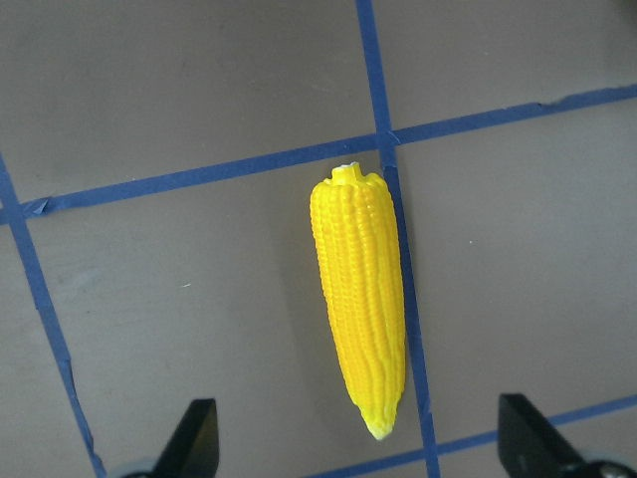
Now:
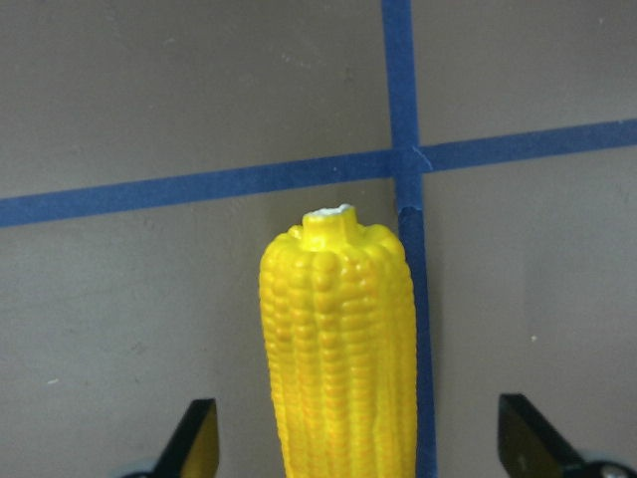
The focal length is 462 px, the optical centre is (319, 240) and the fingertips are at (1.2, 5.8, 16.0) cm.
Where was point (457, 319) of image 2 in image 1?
[422, 231]
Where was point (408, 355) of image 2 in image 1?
[393, 240]
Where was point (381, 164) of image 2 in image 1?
[371, 142]
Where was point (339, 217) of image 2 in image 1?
[351, 168]
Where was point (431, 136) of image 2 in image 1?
[398, 124]
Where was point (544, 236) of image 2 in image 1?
[469, 178]
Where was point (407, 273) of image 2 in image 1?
[389, 196]
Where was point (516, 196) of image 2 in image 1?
[449, 156]
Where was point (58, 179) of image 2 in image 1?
[191, 162]
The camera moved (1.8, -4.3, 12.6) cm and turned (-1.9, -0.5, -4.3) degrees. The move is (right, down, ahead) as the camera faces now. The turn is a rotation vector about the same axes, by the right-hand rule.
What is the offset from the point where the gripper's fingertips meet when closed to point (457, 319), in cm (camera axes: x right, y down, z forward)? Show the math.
Match in image 1: (422, 231)
Lens distortion: small
Corrected for the turn = (422, 231) rotated by (1.9, 0.5, 4.3) degrees = (427, 224)
Disparity in y = 224 - 319 = -95 px
Pixels from centre = 224 - 240 = -16 px
Depth = (focal length * move down - pixels from centre * move ahead) / disparity = (462 * (-4.3) - (-16) * 12.6) / (-95) = (-1986.6 - (-201.6)) / (-95) = -1785 / (-95) = 18.8 cm
Right of the camera = (x - centre x) * depth / focal length = (457 - 319) * 18.8 / 462 = 5.6 cm
Down from the camera = (y - centre y) * depth / focal length = (319 - 240) * 18.8 / 462 = 3.2 cm
Offset = (right, down, depth) - fingertips = (5.6, 3.2, 18.8) - (1.2, 5.8, 16.0) = (4.4, -2.6, 2.8) cm
Would the fingertips close on that exact spot? no
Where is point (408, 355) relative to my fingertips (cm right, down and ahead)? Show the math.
Match in image 1: (393, 240)
Lens distortion: small
Corrected for the turn = (393, 240) rotated by (1.9, 0.5, 4.3) degrees = (398, 230)
Disparity in y = 230 - 355 = -125 px
Pixels from centre = 230 - 240 = -10 px
Depth = (focal length * move down - pixels from centre * move ahead) / disparity = (462 * (-4.3) - (-10) * 12.6) / (-125) = (-1986.6 - (-126)) / (-125) = -1860.6 / (-125) = 14.9 cm
Right of the camera = (x - centre x) * depth / focal length = (408 - 319) * 14.9 / 462 = 2.9 cm
Down from the camera = (y - centre y) * depth / focal length = (355 - 240) * 14.9 / 462 = 3.7 cm
Offset = (right, down, depth) - fingertips = (2.9, 3.7, 14.9) - (1.2, 5.8, 16.0) = (1.7, -2.1, -1.1) cm
Would the fingertips close on that exact spot? no
